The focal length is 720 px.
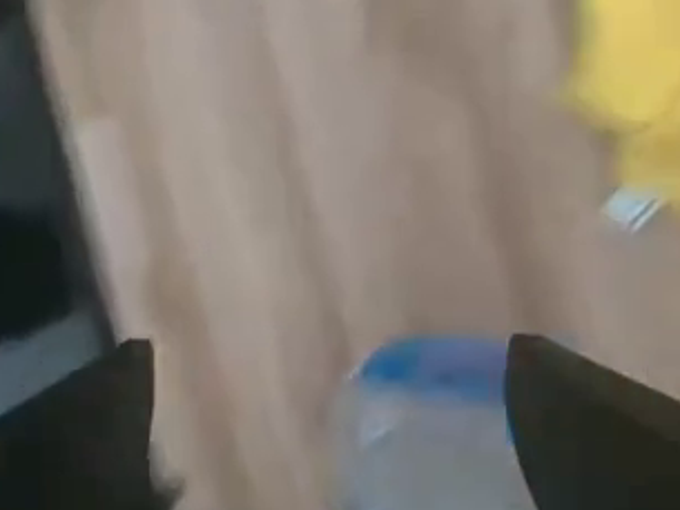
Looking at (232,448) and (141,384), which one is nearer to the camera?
(141,384)

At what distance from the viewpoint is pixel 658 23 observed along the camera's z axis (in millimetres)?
322

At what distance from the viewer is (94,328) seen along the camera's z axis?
1.396ft

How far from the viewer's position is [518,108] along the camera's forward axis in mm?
373

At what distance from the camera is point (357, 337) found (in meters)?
0.396

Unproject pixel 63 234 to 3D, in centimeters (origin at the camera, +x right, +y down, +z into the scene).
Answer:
(-16.9, -1.2, 42.6)

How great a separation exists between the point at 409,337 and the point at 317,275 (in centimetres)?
5.9

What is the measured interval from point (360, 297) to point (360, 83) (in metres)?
0.114

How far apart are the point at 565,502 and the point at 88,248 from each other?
376 mm

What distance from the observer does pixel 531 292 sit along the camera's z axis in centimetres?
37.6

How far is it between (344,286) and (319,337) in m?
0.032

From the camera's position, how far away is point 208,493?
0.420 meters

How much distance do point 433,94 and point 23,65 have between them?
247mm

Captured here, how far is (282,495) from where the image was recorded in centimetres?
41.2

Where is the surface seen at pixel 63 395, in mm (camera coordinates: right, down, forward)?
(-32, 16, 81)

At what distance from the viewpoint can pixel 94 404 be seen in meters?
0.078

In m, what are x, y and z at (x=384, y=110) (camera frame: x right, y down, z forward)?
(0.022, -0.076, 0.386)

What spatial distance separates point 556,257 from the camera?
1.222 ft

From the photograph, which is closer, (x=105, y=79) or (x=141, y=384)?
(x=141, y=384)

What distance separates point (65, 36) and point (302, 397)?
256 mm
